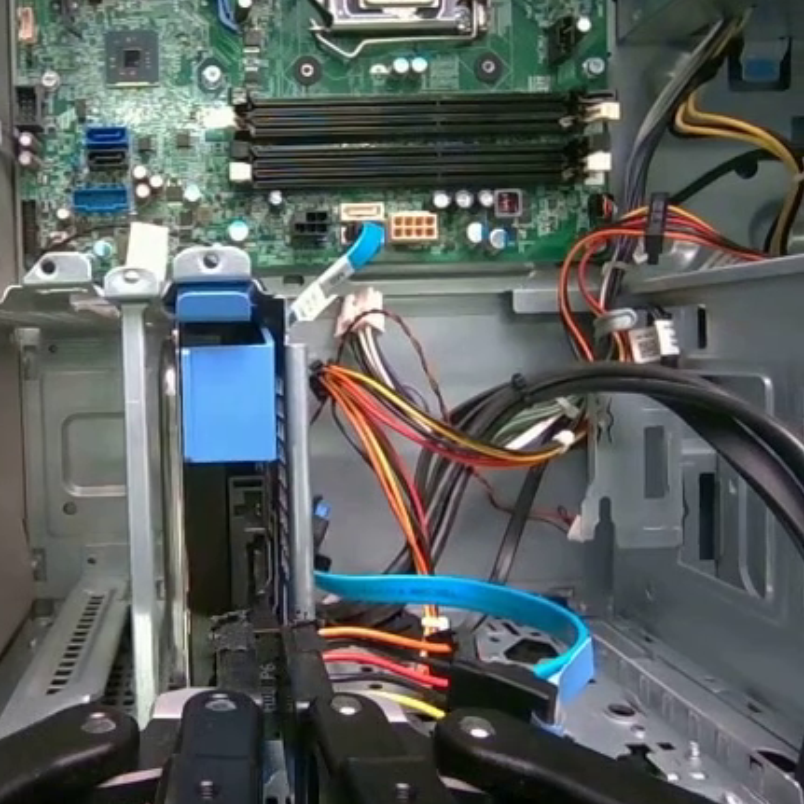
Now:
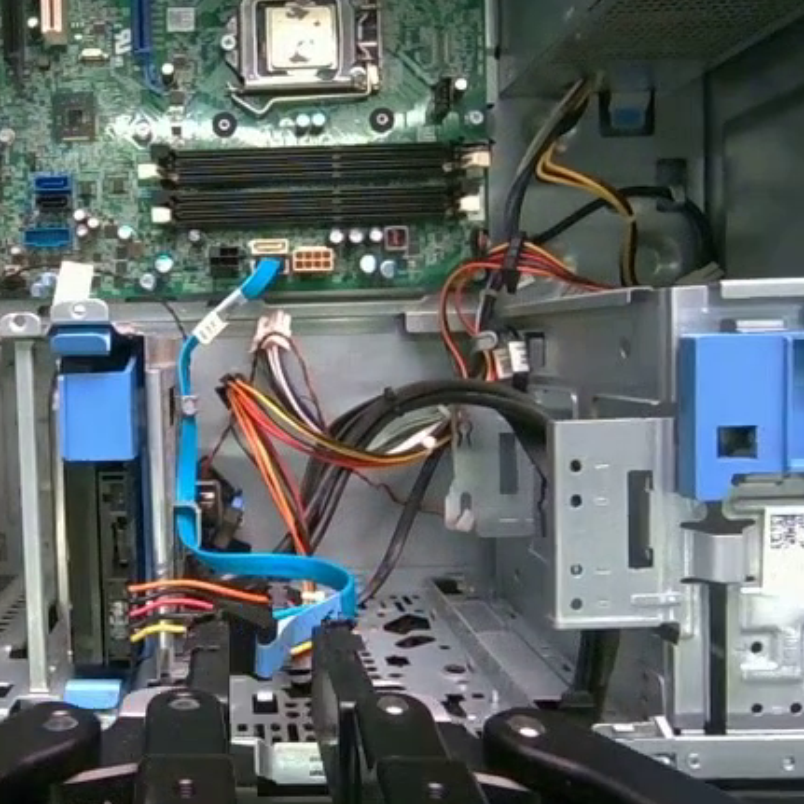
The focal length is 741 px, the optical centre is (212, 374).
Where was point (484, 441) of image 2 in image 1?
[625, 436]
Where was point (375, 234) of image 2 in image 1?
[485, 197]
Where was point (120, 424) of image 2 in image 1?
[262, 411]
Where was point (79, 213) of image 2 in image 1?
[139, 170]
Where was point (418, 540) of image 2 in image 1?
[523, 551]
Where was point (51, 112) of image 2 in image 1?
[103, 53]
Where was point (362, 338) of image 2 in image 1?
[458, 321]
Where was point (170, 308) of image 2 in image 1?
hidden
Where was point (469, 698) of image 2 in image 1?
[657, 749]
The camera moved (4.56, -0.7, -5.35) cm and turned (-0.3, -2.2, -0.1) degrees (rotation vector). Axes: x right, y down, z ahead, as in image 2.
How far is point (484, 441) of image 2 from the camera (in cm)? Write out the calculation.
Same point in image 1: (625, 436)
Lens distortion: small
With the camera's turn undone = (625, 436) rotated by (0.3, 2.2, 0.1) degrees = (663, 434)
Disparity in x = 663 - 484 = 179 px
Pixels from centre = 663 - 212 = 451 px
Depth = (focal length · move right - pixels from centre · move ahead) / disparity = (741 · 4.56 - 451 · (-5.35)) / 179 = (3378.96 - (-2412.85)) / 179 = 5791.81 / 179 = 32.4 cm
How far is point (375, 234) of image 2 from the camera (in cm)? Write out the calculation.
Same point in image 1: (485, 197)
Lens distortion: small
With the camera's turn undone = (485, 197) rotated by (0.3, 2.2, 0.1) degrees = (518, 191)
Disparity in x = 518 - 375 = 143 px
Pixels from centre = 518 - 212 = 306 px
Depth = (focal length · move right - pixels from centre · move ahead) / disparity = (741 · 4.56 - 306 · (-5.35)) / 143 = (3378.96 - (-1637.1)) / 143 = 5016.06 / 143 = 35.1 cm
